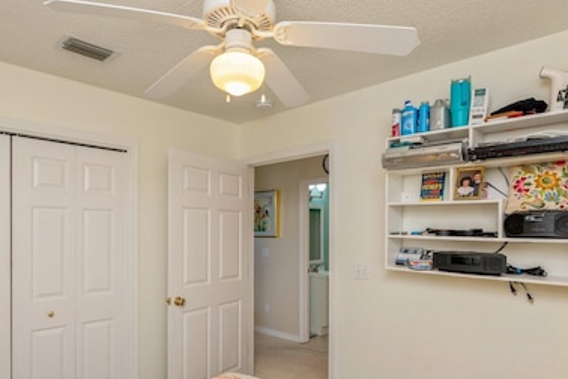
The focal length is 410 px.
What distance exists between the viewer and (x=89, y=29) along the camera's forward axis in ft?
6.62

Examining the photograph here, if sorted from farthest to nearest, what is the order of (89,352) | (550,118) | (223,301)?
(223,301), (89,352), (550,118)

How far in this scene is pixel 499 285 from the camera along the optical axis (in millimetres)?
2296

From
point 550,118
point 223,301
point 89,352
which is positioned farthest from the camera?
point 223,301

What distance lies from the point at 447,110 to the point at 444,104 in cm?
4

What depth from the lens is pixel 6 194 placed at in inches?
92.5

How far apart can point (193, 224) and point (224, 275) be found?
1.69 ft

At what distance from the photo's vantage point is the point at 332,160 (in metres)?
3.01

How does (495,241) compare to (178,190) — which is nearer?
(495,241)

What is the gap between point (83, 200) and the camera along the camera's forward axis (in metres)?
2.68

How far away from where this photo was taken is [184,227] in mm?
2957

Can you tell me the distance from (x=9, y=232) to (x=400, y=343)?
250cm

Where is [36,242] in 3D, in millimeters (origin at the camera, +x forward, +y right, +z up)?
(2441, -1545, -332)

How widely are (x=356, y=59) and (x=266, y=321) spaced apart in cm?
394

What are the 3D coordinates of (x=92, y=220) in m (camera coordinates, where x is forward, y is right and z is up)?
(2.71, -1.31, -0.21)

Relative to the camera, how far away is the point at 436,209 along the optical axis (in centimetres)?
258

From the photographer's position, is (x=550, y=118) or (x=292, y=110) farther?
(x=292, y=110)

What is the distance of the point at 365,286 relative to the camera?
279 centimetres

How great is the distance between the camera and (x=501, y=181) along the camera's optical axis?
234cm

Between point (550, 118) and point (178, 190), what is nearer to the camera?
point (550, 118)

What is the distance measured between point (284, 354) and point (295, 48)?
3396mm

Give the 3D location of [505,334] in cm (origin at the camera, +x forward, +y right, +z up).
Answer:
(224, 117, -78)

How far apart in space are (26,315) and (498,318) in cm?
274
